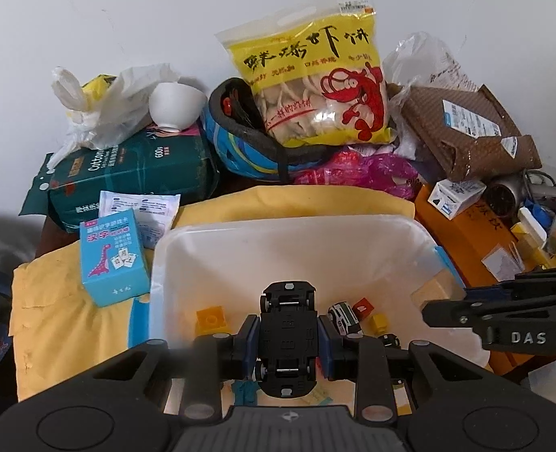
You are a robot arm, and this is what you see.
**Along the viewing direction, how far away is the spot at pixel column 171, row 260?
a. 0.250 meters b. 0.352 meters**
a.

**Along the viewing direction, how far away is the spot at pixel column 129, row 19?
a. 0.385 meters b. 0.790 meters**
a.

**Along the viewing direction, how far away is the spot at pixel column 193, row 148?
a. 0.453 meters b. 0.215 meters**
a.

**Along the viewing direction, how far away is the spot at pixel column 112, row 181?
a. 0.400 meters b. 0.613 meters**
a.

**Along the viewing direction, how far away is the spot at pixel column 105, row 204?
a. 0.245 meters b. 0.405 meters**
b.

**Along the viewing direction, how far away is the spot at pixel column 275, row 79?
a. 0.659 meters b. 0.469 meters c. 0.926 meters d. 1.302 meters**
b.

